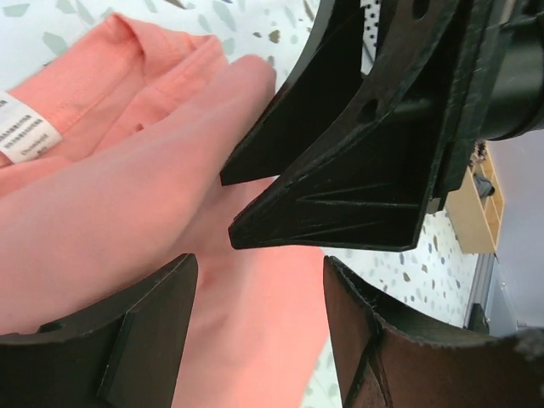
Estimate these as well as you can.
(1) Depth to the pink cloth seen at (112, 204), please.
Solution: ~12.6 cm
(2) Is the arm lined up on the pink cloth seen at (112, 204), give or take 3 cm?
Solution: no
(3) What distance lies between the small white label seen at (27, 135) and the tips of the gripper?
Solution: ~12.4 cm
